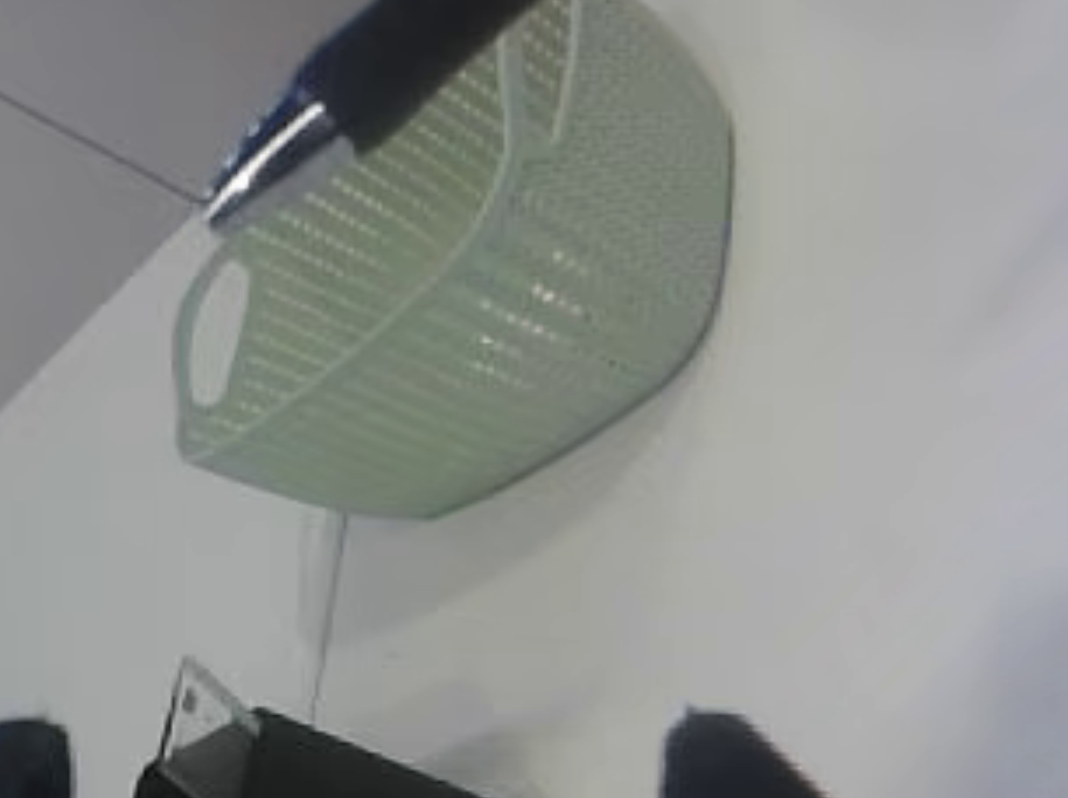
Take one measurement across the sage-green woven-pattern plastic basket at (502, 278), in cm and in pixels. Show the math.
Real size ≈ 20.4 cm
Edges: (231, 474), (719, 105)
Apparent size = sqrt((719 - 231)^2 + (474 - 105)^2) = 612 px
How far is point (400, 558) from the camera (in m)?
0.641
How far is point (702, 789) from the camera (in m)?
0.105
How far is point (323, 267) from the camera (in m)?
0.679
